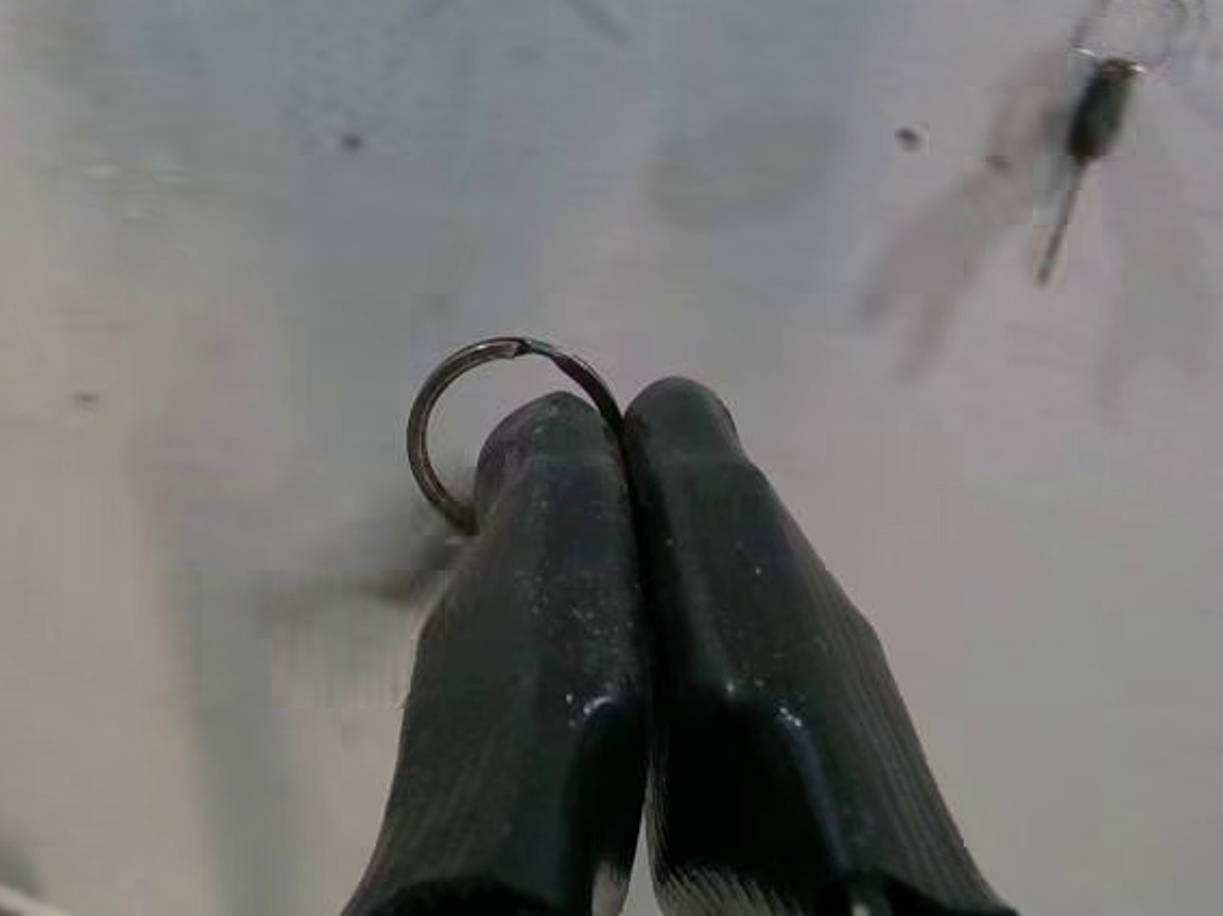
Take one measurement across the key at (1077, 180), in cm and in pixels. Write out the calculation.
Actual size: about 7.7 cm
Edges: (1043, 283), (1117, 60)
Size in the image = sqrt((1117 - 1043)^2 + (283 - 60)^2) = 235 px
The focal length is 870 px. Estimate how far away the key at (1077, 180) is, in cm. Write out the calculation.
Depth = focal length * actual size / size in the image = 870 * 7.7 / 235 = 28.5 cm
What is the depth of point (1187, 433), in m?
0.32
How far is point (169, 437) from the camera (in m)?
0.50
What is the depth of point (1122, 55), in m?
0.28
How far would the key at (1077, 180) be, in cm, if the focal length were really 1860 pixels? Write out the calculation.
Depth = focal length * actual size / size in the image = 1860 * 7.7 / 235 = 60.9 cm
